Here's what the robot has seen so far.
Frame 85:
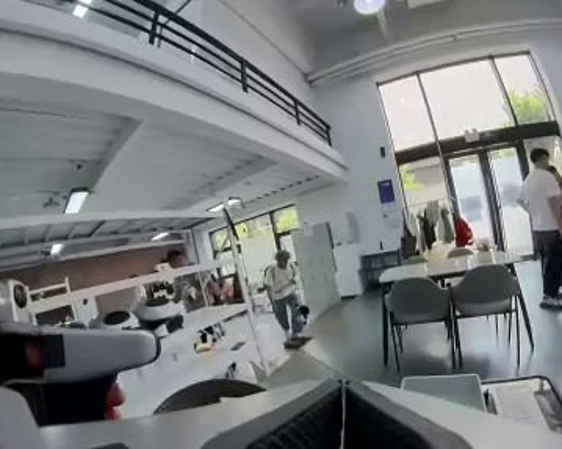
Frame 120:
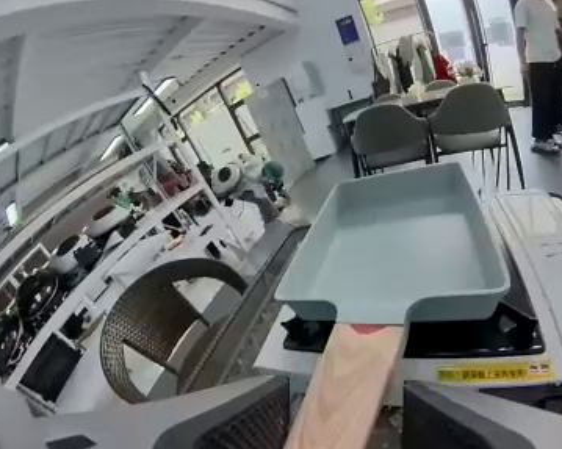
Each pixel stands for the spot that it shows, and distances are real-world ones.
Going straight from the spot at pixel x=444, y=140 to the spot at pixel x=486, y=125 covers 0.27 m.
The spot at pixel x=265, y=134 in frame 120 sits 4.66 m from the camera.
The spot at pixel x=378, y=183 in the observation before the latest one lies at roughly 4.47 m from the camera.
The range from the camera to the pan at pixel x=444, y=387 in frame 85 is 0.32 m.
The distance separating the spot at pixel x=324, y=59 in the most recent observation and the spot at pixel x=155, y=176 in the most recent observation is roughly 3.38 m.
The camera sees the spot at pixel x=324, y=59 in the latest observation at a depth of 3.79 m.
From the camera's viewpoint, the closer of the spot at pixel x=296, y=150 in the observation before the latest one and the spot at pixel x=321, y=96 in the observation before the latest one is the spot at pixel x=296, y=150 in the observation before the latest one.
